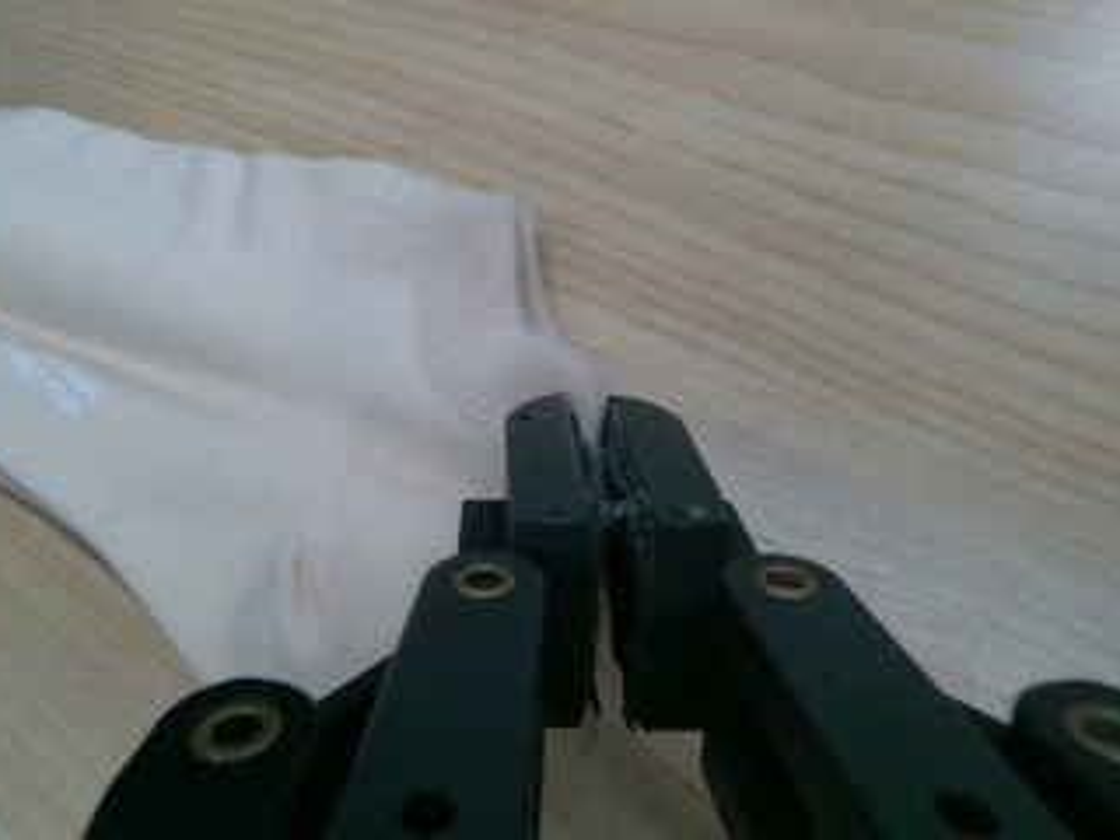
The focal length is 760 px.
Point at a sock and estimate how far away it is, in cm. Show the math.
Position in the image: (222, 341)
Edge pixels: (40, 505), (339, 161)
Size in pixels = sqrt((339 - 40)^2 + (505 - 161)^2) = 456 px
Physical size: about 7.9 cm
Depth = focal length * physical size / size in pixels = 760 * 7.9 / 456 = 13.2 cm
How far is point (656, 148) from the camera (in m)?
0.151
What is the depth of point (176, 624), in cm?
10.2
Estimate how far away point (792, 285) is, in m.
0.131
